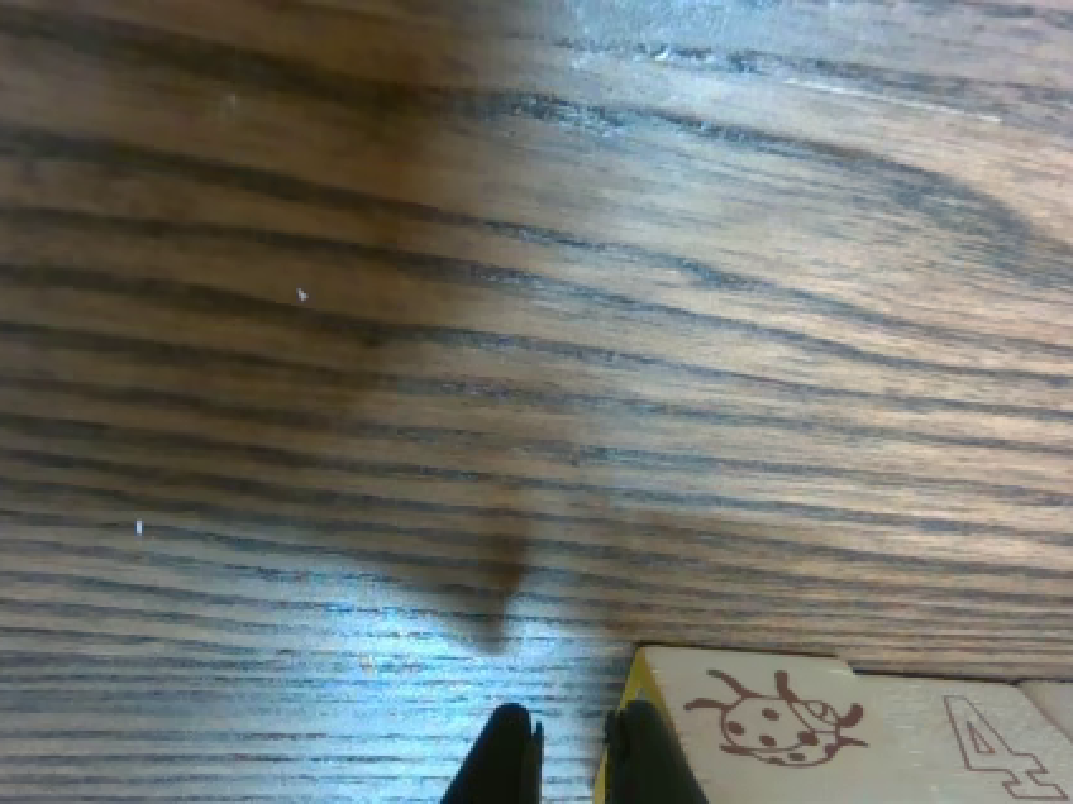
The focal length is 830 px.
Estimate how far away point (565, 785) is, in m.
0.118
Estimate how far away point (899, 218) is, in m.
0.088
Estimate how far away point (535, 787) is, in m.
0.082
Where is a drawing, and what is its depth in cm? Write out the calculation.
Location: (780, 729)
Edges: (699, 698), (842, 733)
Size in the image = sqrt((842 - 699)**2 + (733 - 698)**2) = 147 px
True size ~ 1.8 cm
Depth = focal length * true size / size in the image = 830 * 1.8 / 147 = 10.2 cm
